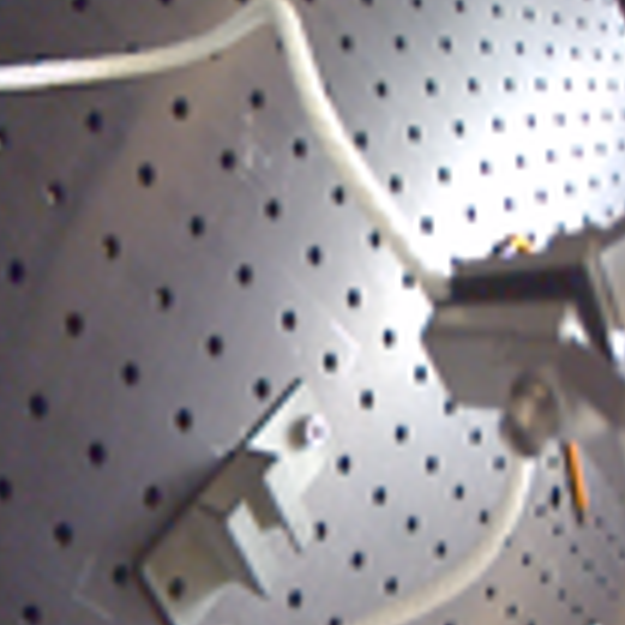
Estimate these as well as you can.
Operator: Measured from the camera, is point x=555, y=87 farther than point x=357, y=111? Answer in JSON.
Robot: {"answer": true}
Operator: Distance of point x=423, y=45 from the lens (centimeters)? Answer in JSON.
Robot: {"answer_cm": 31.2}
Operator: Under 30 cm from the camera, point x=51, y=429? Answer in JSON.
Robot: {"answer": true}
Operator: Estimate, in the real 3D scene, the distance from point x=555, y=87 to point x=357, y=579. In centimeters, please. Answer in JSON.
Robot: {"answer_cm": 26.9}
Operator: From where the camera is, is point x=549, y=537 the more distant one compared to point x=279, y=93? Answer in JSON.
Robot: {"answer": true}
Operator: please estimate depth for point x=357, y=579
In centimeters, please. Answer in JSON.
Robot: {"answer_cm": 27.9}
